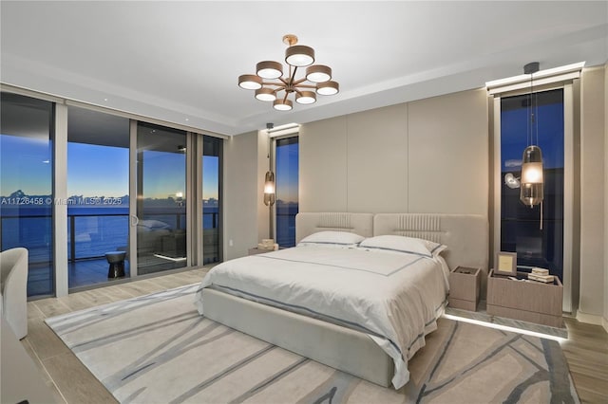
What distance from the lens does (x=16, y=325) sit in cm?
265

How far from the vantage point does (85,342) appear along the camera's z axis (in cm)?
262

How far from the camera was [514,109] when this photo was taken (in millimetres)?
3637

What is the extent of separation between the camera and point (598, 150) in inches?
119

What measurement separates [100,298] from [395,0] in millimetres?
4686

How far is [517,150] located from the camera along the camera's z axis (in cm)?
362

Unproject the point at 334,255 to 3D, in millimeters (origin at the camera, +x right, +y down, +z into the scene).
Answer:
(354, 615, 3408)

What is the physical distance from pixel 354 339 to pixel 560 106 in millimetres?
3487

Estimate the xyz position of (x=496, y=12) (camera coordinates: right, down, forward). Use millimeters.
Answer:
(1577, -1554, 2439)

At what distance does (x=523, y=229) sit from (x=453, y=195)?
87 centimetres

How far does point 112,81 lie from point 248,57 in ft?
6.38

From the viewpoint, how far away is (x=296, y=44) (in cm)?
288

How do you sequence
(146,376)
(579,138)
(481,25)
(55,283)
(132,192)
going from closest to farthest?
(146,376) → (481,25) → (579,138) → (55,283) → (132,192)

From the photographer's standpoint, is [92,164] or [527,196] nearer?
[527,196]

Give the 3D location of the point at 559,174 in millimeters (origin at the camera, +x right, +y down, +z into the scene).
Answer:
(2869, -315, 3348)

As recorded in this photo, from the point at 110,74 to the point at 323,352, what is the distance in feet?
12.8

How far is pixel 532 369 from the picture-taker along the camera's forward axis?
219 cm

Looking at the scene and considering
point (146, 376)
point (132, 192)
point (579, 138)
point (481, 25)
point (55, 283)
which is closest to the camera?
point (146, 376)

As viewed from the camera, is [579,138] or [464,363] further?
[579,138]

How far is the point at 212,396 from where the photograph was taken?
6.19ft

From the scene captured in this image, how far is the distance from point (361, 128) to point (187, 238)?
374 centimetres

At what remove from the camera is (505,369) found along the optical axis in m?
2.19

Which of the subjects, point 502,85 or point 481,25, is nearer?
point 481,25
